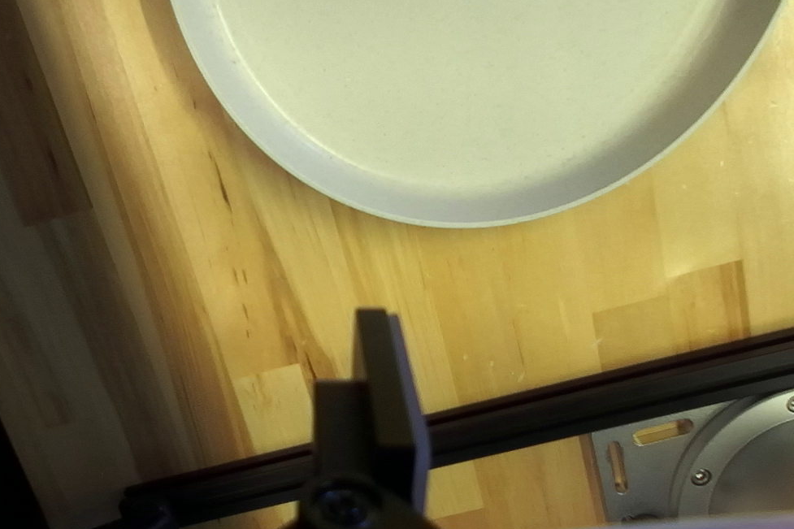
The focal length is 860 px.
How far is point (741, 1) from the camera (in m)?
0.35
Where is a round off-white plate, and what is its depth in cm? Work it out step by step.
Location: (468, 45)
Opposite edges: (194, 57), (751, 57)
Apparent span = 751 - 194 = 557 px
Physical span ~ 22.4 cm
Depth = focal length * physical span / apparent span = 860 * 22.4 / 557 = 34.6 cm
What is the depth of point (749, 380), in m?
0.41
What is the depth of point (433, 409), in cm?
42.8
